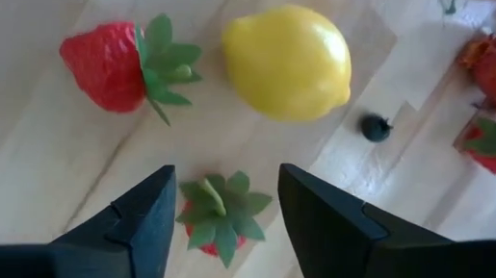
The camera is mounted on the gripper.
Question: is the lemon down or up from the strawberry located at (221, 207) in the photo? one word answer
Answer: up

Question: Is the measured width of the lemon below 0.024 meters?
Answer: no

